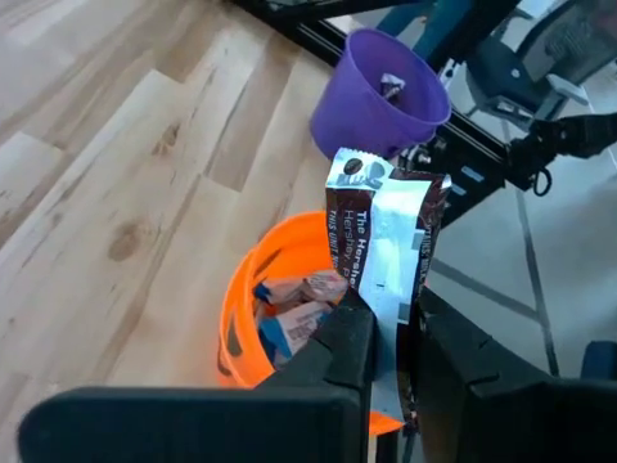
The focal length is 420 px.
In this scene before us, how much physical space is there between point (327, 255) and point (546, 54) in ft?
7.798

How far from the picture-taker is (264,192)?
439 mm

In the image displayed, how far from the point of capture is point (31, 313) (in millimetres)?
291

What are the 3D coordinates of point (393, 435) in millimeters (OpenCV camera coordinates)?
(75, 179, 358)

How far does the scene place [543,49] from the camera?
2129 millimetres

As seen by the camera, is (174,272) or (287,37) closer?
(174,272)

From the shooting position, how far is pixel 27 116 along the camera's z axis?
362 mm

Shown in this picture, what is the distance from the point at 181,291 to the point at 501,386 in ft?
1.040

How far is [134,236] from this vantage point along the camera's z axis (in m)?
0.351

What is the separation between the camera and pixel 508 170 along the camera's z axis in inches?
27.83

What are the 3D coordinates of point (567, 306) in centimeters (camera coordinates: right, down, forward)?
(151.7, 44.1, 228.5)

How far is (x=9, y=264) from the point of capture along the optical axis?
300 millimetres

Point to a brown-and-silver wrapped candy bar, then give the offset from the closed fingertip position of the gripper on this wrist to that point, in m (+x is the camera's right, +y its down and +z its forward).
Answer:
(379, 245), offset (-0.006, -0.017, -0.018)

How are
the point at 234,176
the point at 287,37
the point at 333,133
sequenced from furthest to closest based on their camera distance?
the point at 287,37 → the point at 333,133 → the point at 234,176

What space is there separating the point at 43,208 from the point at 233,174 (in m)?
0.165

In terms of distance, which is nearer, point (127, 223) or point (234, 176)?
point (127, 223)

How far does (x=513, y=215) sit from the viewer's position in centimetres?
252.5

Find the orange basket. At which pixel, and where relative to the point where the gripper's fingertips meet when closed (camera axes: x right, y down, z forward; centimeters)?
[284, 327], offset (-3.8, 5.0, 20.0)

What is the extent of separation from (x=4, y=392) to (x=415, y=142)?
411 millimetres
